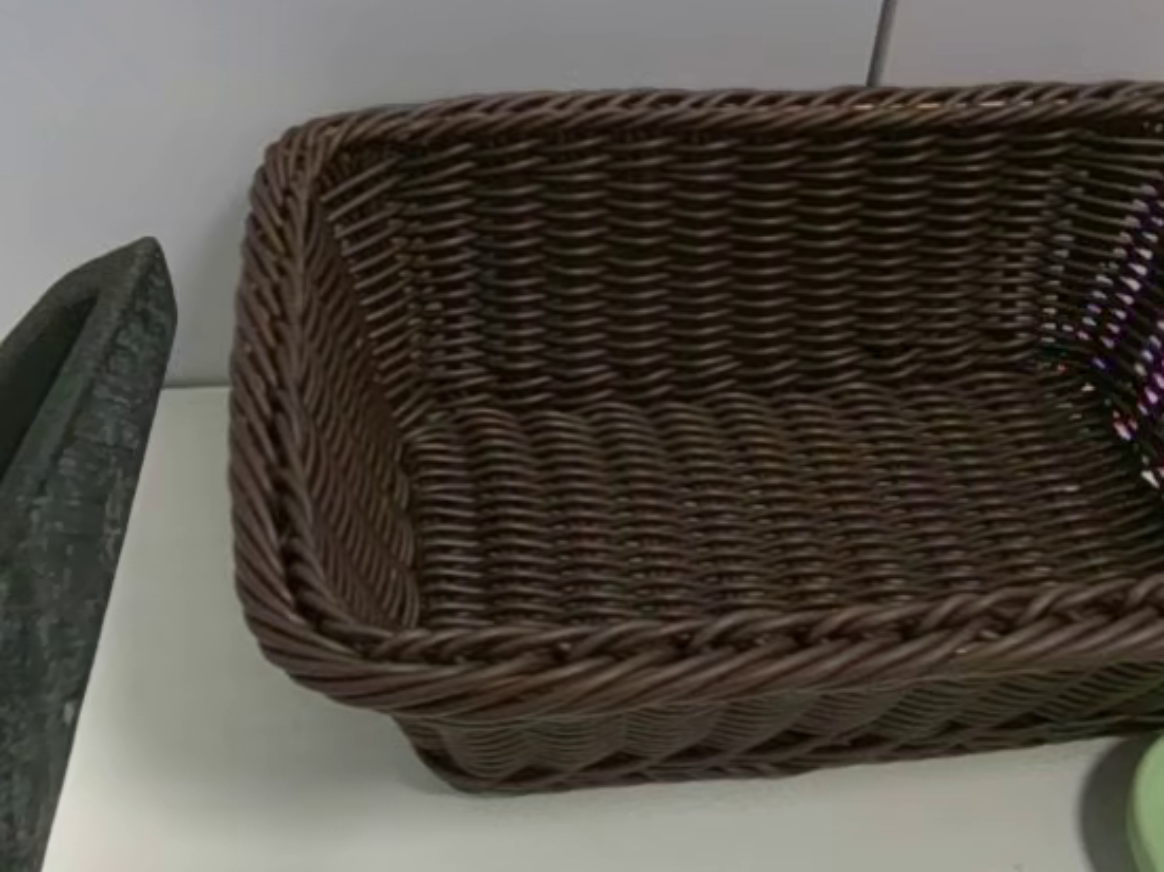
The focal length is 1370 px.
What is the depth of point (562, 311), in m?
0.43
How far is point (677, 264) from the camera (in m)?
0.42
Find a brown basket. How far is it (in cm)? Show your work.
Location: (734, 469)
Opposite edges: (883, 89), (899, 756)
Apparent size = sqrt((899 - 883)^2 + (756 - 89)^2) = 667 px
Physical size: about 19.0 cm
Distance = focal length * physical size / apparent size = 1370 * 19.0 / 667 = 39.0 cm
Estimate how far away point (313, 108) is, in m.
0.40
